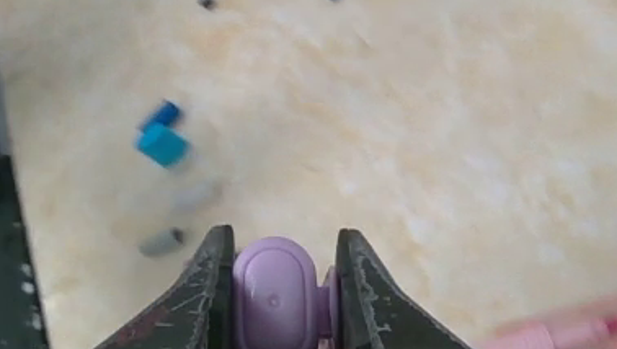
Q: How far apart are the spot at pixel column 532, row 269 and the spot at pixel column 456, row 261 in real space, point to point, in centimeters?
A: 4.2 centimeters
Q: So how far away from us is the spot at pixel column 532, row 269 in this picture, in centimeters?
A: 36.7 centimeters
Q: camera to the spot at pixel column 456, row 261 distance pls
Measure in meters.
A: 0.389 meters
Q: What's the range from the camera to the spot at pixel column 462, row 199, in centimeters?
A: 40.1 centimeters
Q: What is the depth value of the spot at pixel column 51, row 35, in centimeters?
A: 67.5 centimeters
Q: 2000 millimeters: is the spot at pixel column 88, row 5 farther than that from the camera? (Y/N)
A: N
